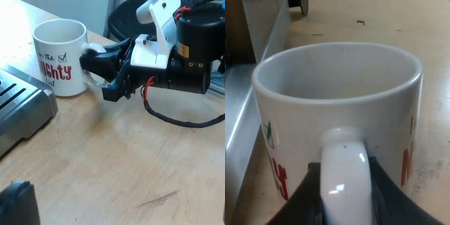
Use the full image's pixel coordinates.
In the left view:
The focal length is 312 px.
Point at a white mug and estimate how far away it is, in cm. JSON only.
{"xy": [59, 57], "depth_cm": 44.9}
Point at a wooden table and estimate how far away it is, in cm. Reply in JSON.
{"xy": [133, 165], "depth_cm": 45.0}
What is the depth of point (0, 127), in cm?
37.9
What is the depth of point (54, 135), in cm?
45.9
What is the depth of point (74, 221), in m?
0.373
